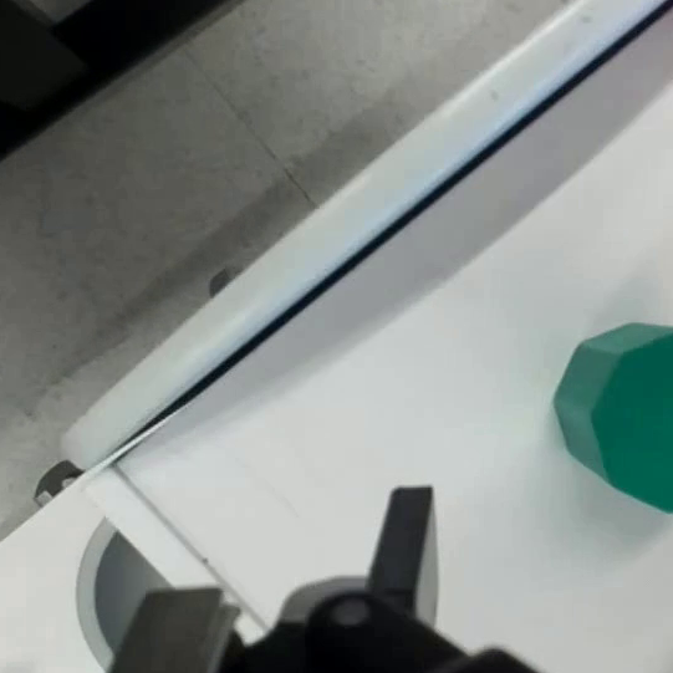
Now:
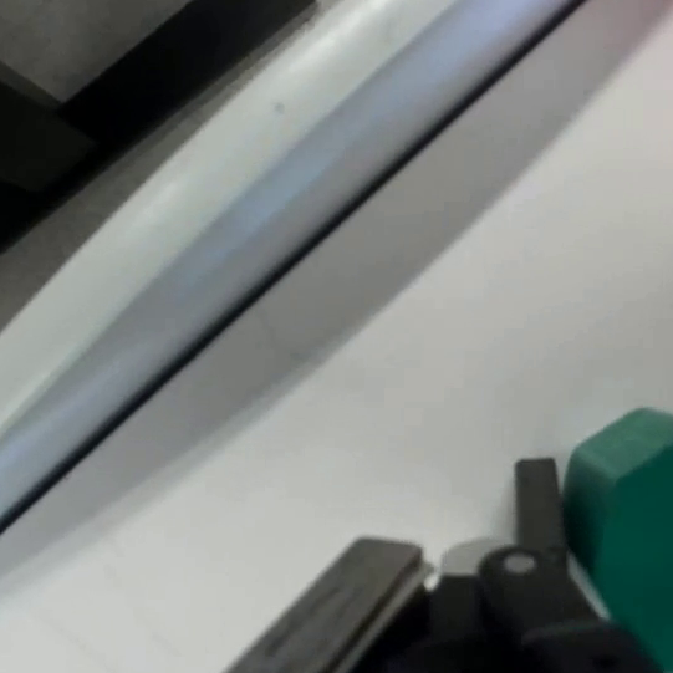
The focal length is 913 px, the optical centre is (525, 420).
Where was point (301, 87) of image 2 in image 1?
[502, 82]
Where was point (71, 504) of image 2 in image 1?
[257, 371]
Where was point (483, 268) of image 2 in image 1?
[569, 213]
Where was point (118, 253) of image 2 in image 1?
[369, 185]
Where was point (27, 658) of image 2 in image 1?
[218, 485]
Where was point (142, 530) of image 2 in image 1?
[308, 394]
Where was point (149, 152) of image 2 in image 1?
[139, 80]
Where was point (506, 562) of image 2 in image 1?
on the gripper
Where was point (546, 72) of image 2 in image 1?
[625, 69]
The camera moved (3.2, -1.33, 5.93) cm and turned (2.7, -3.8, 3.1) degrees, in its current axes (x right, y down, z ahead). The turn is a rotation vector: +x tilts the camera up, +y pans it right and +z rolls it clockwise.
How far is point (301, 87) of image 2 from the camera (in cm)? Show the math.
Match in image 1: (502, 82)
Lens distortion: small
Corrected for the turn = (502, 82) rotated by (-2.7, 3.8, -3.1) degrees = (546, 130)
Parallax in x = 546 - 301 = 245 px
Pixels from centre = 546 - 525 = 21 px
Depth = (focal length * move right - pixels from centre * move ahead) / parallax = (913 * 3.2 - 21 * 5.93) / 245 = (2921.6 - 124.53) / 245 = 2797.07 / 245 = 11.4 cm
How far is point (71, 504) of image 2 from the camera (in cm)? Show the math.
Match in image 1: (257, 371)
Lens distortion: small
Corrected for the turn = (257, 371) rotated by (-2.7, 3.8, -3.1) degrees = (321, 427)
Parallax in x = 321 - 71 = 250 px
Pixels from centre = 321 - 525 = -204 px
Depth = (focal length * move right - pixels from centre * move ahead) / parallax = (913 * 3.2 - (-204) * 5.93) / 250 = (2921.6 - (-1209.72)) / 250 = 4131.32 / 250 = 16.5 cm
